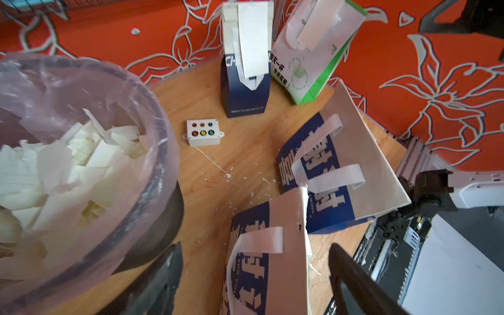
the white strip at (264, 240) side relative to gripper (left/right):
Right.
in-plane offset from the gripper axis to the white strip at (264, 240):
Right 1.2 cm, down 9.7 cm.
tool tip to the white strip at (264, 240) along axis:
8.4 cm.
